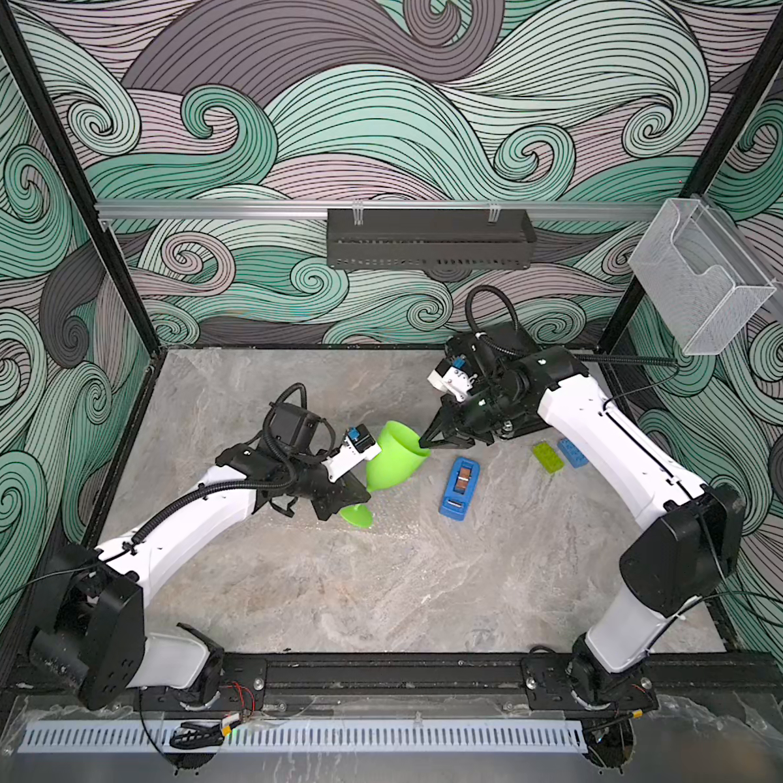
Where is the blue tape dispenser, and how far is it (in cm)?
(460, 485), 93.6 cm
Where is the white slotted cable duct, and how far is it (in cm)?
(410, 735), 71.1 cm
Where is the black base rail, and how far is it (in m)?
(226, 676), 0.750 m
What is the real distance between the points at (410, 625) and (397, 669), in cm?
6.8
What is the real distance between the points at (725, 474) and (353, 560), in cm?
71.0
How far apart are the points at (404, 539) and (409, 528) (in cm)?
2.4
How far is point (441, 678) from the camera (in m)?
0.77
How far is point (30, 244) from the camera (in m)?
0.81
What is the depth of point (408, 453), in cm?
72.1
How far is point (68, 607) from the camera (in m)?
0.46
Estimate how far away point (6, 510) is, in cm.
76.3
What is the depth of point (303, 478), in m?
0.69
